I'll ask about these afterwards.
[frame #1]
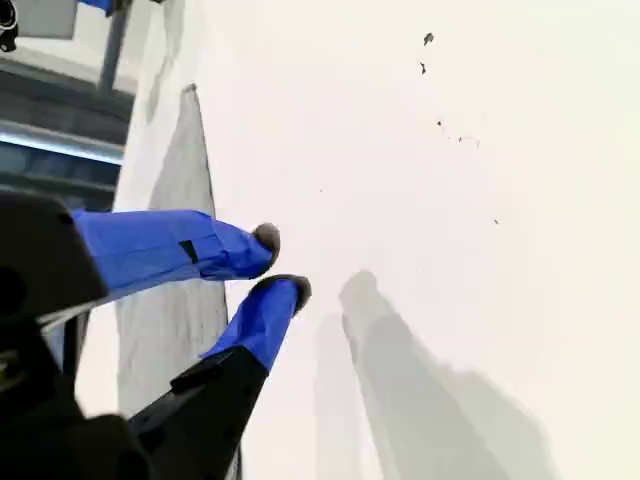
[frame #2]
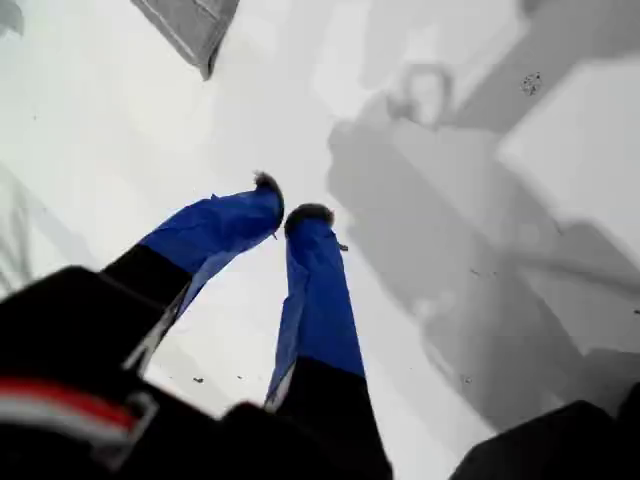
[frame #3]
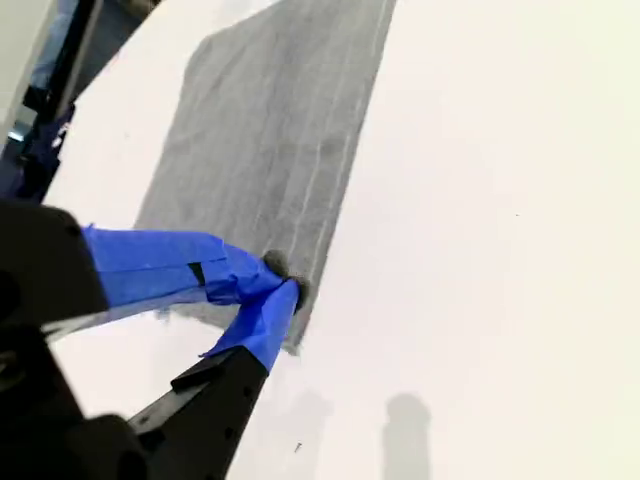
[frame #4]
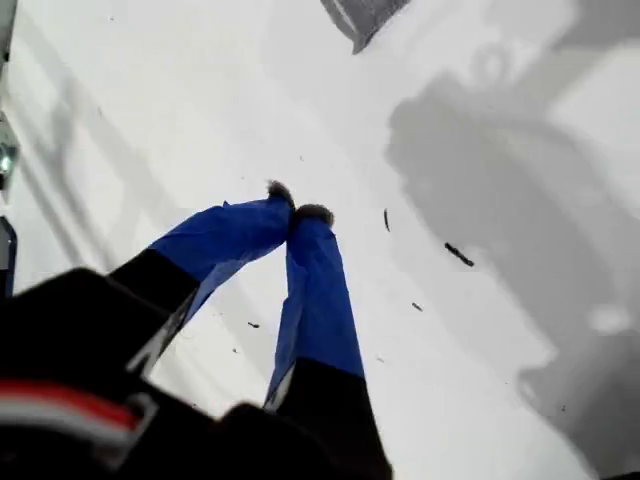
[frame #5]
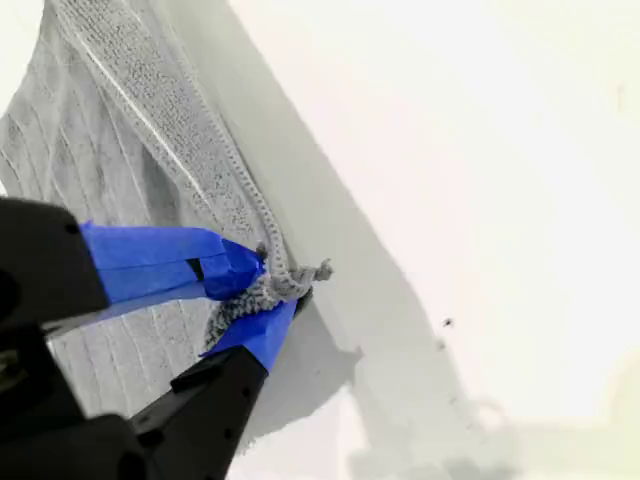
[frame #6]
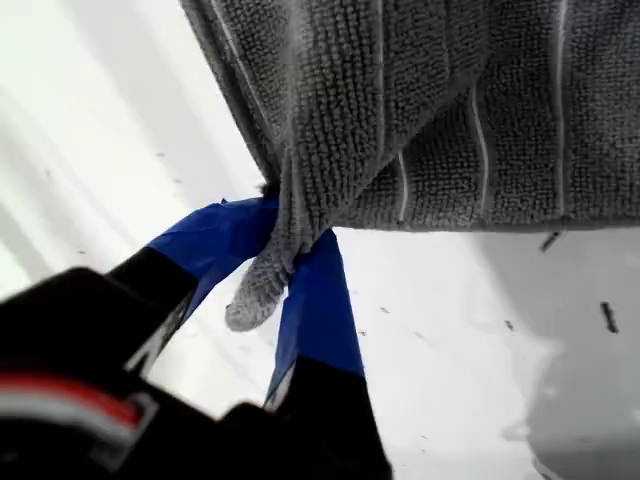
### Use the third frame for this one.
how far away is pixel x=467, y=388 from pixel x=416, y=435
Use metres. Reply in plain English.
The Euclidean distance from pixel x=416, y=435 to pixel x=467, y=388 measures 0.032 m.

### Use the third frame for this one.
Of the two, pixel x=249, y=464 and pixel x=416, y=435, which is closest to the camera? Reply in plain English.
Pixel x=249, y=464 and pixel x=416, y=435 differ in depth, and the closer of them is pixel x=416, y=435.

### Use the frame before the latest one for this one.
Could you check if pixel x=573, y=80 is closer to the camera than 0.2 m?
Yes.

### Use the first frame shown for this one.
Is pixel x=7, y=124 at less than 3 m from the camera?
Yes.

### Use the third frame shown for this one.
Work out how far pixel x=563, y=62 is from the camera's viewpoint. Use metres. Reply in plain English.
From the look of it, pixel x=563, y=62 is 0.210 m from the camera.

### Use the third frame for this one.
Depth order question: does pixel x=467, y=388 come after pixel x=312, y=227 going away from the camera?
No.

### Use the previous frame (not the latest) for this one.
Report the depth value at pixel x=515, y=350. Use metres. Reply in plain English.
The image puts pixel x=515, y=350 at a depth of 0.147 m.

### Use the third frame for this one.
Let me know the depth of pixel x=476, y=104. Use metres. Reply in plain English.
Pixel x=476, y=104 lies at roughly 0.236 m from the camera.

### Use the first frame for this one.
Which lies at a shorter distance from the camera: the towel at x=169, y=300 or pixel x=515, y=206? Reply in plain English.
When the towel at x=169, y=300 and pixel x=515, y=206 are compared by distance to the camera, the closer is pixel x=515, y=206.

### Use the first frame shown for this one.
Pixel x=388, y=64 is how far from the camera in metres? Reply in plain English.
Seen from the camera, pixel x=388, y=64 lies at a depth of 0.160 m.

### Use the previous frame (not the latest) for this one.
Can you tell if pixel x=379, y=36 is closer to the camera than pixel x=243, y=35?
Yes.

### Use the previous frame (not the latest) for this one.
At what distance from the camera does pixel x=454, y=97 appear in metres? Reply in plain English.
The distance from the camera to pixel x=454, y=97 comes out to 0.151 m.

